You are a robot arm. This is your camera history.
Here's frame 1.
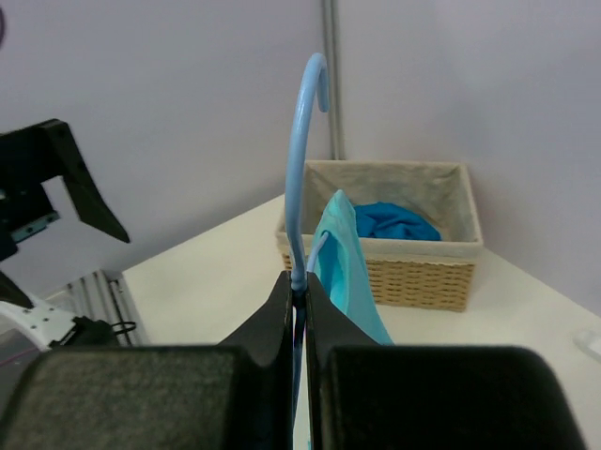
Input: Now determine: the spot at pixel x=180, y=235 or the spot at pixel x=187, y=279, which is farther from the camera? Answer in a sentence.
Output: The farther one is the spot at pixel x=180, y=235.
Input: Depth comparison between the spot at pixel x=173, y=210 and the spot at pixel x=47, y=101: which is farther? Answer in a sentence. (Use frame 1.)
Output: It would be the spot at pixel x=173, y=210.
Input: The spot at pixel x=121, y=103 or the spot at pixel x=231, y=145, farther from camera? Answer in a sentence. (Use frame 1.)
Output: I'd go with the spot at pixel x=231, y=145.
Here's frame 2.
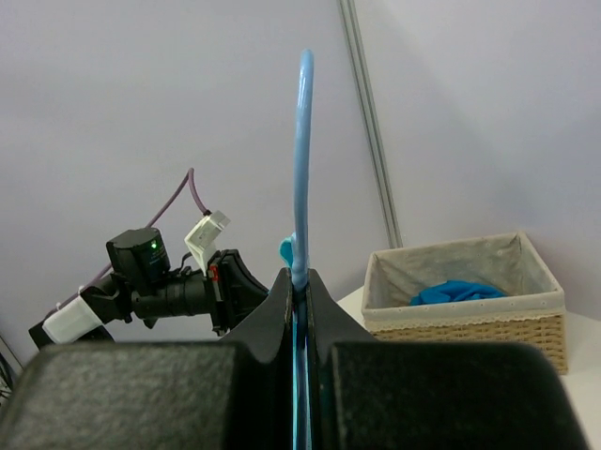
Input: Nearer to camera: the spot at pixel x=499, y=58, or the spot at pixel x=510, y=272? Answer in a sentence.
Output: I'd say the spot at pixel x=499, y=58.
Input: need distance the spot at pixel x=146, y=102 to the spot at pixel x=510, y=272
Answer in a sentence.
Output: They're about 35.4 inches apart.
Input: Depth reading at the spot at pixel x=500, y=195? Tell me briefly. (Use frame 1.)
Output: 28.4 inches or so.
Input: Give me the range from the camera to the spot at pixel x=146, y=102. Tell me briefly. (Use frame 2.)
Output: Somewhere near 30.7 inches.
